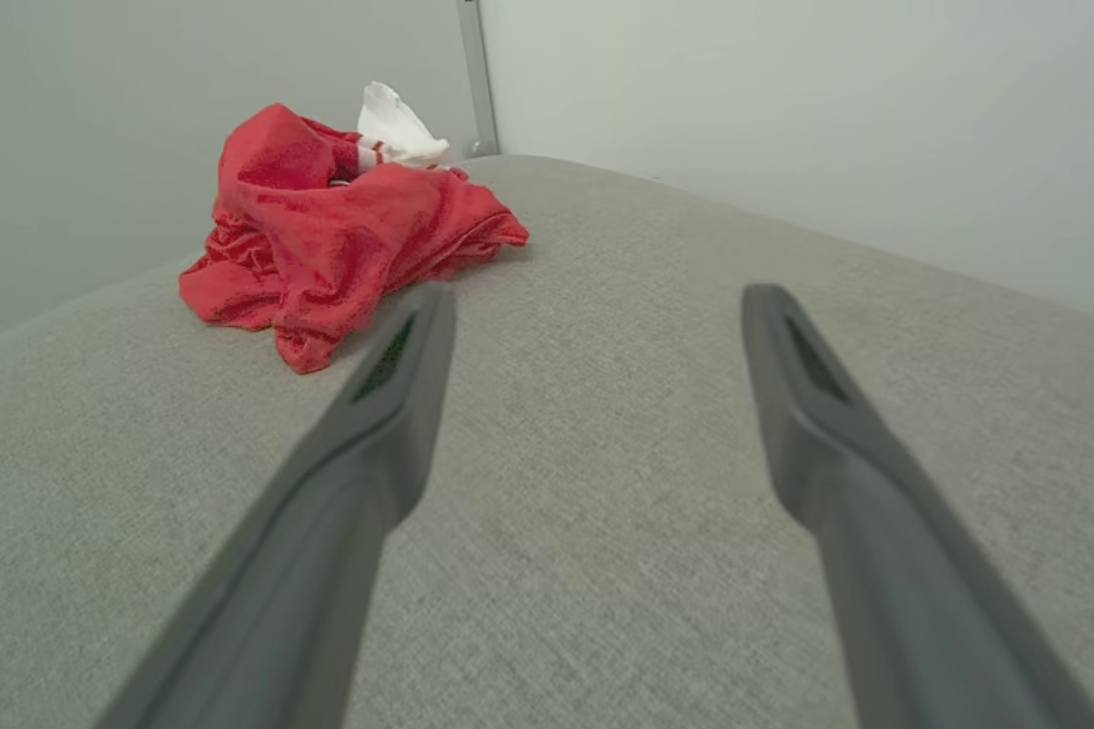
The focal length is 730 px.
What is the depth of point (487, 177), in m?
0.597
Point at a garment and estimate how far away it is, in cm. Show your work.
Pixel: (325, 243)
Edge pixels: (310, 371), (386, 164)
Apparent size = sqrt((386 - 310)^2 + (371 - 164)^2) = 221 px
Physical size: about 11.5 cm
Depth = focal length * physical size / apparent size = 730 * 11.5 / 221 = 38.0 cm
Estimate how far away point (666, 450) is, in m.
0.285
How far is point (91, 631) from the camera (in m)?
0.245
